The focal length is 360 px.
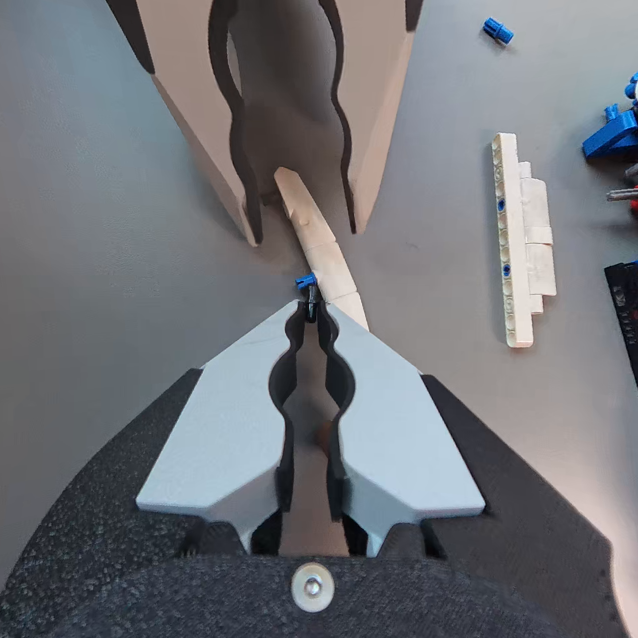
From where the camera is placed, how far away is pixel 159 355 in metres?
0.147

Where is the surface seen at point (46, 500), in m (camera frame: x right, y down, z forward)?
(-0.104, 0.070, 0.132)

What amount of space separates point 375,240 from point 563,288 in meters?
0.095

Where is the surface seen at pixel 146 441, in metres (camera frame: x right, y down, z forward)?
(-0.036, 0.026, 0.074)

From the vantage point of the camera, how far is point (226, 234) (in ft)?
0.521

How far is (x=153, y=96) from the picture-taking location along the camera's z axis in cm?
16.5

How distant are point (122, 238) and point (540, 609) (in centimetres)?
17.2

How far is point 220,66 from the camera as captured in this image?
0.119 meters

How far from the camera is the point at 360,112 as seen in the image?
118 millimetres

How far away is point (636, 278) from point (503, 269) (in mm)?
64

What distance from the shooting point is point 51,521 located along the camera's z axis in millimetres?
59

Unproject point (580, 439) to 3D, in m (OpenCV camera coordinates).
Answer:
(0.120, 0.057, 0.163)

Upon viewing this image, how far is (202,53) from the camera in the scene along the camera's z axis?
0.111 m

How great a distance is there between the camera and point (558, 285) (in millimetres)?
175

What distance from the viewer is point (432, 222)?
172 mm
